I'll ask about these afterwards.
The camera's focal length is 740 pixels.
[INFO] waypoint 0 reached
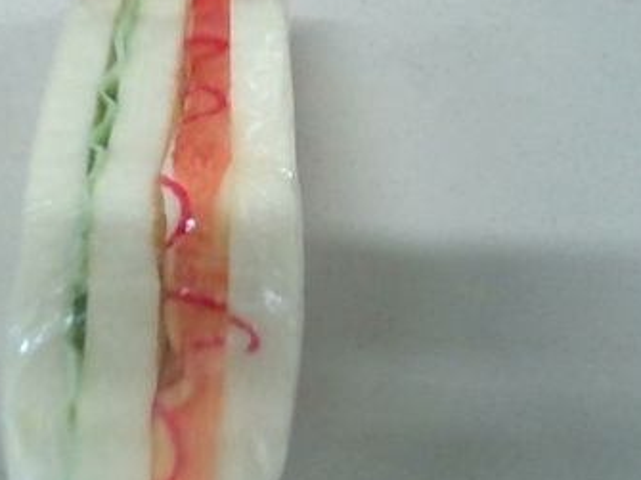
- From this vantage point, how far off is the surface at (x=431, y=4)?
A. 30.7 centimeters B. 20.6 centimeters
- B
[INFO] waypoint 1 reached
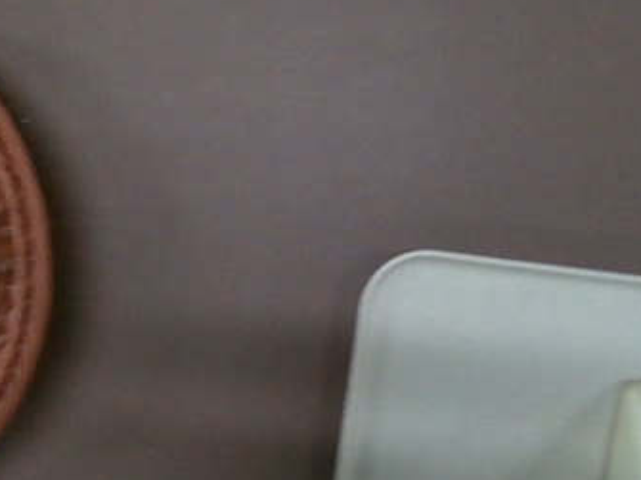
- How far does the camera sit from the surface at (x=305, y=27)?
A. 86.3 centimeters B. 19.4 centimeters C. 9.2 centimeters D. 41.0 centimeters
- D
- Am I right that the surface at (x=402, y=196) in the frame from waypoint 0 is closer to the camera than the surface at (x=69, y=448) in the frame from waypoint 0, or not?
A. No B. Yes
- A
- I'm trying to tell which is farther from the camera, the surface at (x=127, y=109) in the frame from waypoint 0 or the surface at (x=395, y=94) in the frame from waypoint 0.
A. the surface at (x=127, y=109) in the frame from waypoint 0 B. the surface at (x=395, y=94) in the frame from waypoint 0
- B
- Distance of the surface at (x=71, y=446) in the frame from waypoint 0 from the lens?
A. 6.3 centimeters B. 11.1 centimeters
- B
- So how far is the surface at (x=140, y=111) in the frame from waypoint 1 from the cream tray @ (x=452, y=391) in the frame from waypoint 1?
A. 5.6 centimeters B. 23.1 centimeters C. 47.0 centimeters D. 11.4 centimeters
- B
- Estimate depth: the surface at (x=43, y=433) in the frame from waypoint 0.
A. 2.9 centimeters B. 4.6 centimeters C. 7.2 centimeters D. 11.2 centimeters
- D
